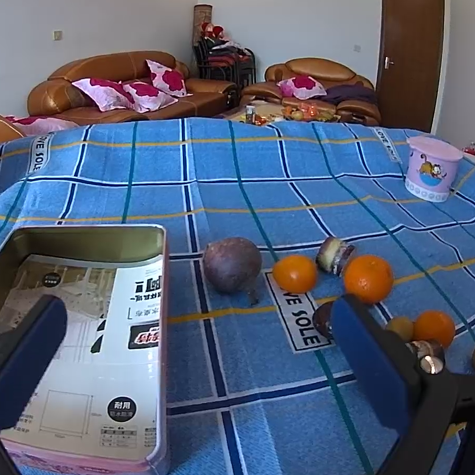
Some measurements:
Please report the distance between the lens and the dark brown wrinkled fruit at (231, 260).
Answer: approximately 250 mm
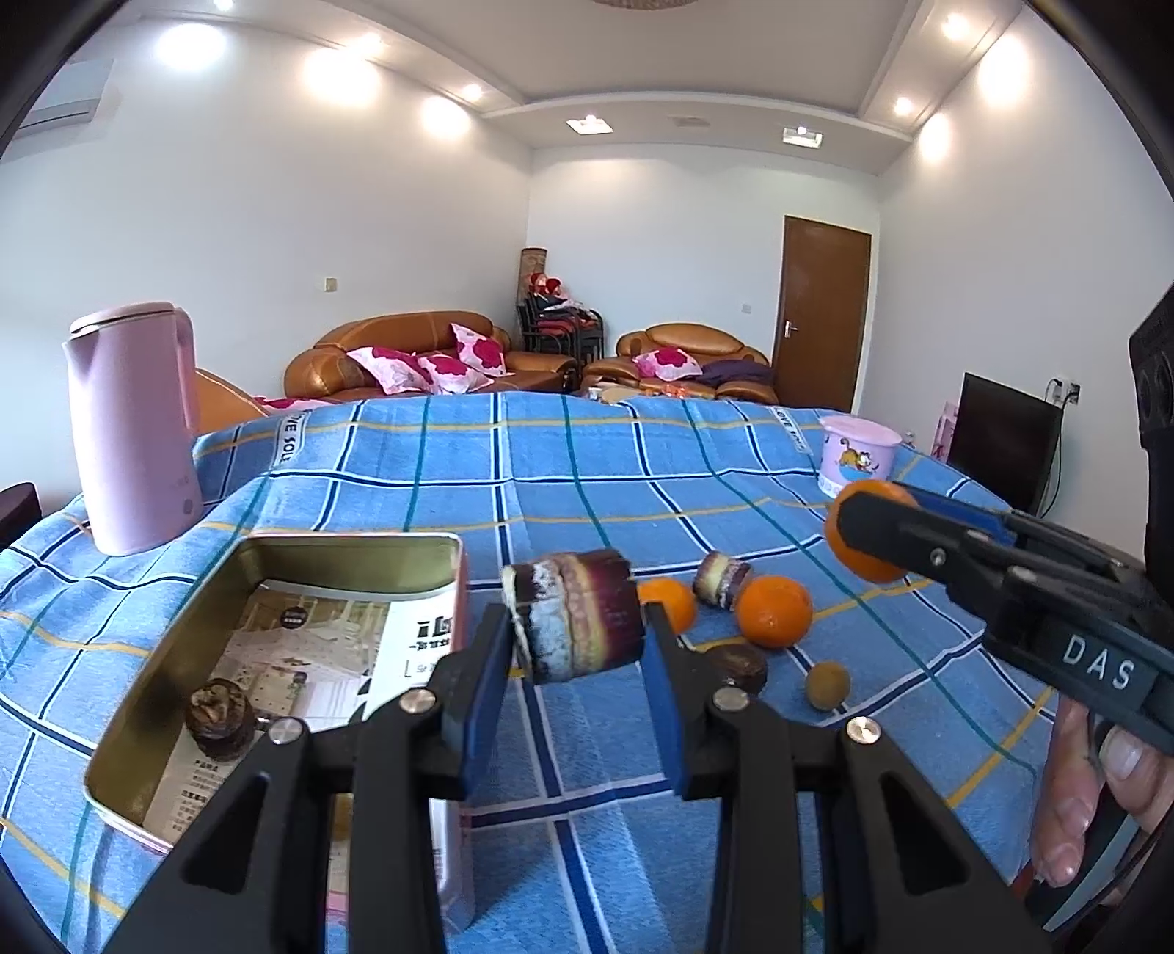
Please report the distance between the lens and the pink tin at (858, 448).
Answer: approximately 416 mm
